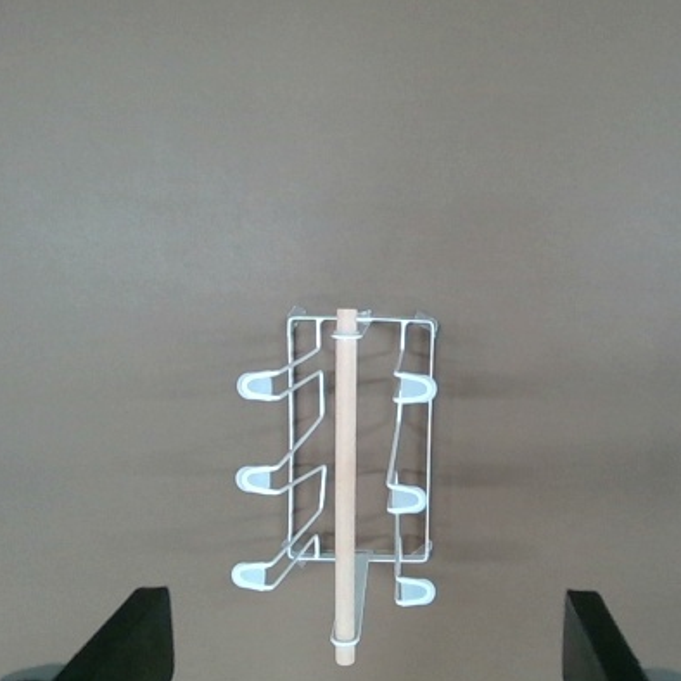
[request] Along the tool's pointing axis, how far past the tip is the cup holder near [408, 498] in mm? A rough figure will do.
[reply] 311 mm
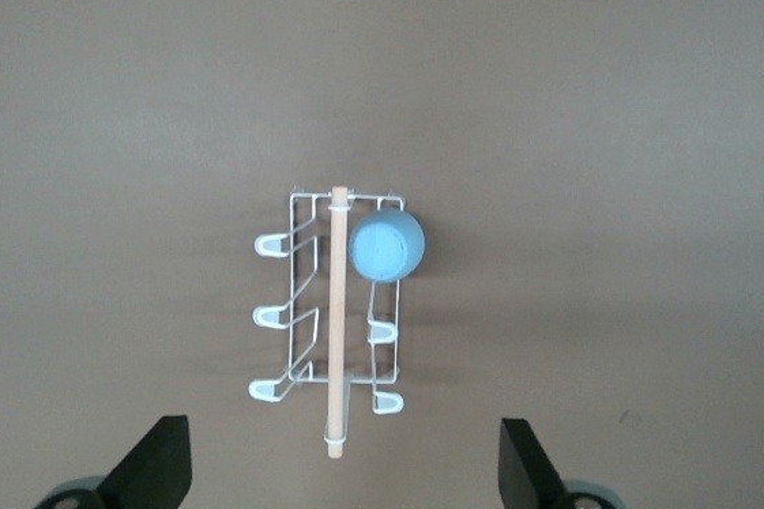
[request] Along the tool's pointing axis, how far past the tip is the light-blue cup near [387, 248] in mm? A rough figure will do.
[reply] 315 mm
